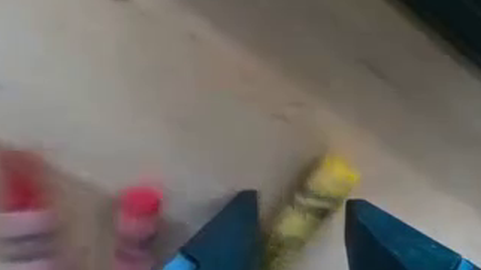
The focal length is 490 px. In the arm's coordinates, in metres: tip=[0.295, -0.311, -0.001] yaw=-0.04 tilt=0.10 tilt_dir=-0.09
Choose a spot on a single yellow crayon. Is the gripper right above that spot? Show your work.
Single yellow crayon: at (314, 196)
Where the gripper would land: (312, 211)
Gap right in the image: about 0.000 m
Gap up in the image: about 0.004 m
Image right, in the arm's axes = (cos(yaw), sin(yaw)) = (cos(-0.04), sin(-0.04)) = (0.999, -0.040)
Image up, in the arm's axes = (-sin(yaw), cos(yaw)) = (0.040, 0.999)
Move = gap right * image right + gap up * image up = 0.000 * (0.999, -0.040) + 0.004 * (0.040, 0.999) = (0.000, 0.004) m
New position = tip + move = (0.295, -0.311) + (0.000, 0.004) = (0.295, -0.307) m
Distance to move = sqrt(0.000^2 + 0.004^2) = 0.004 m
Lined up (within 0.02 m)? 0.004 < 0.02, so yes
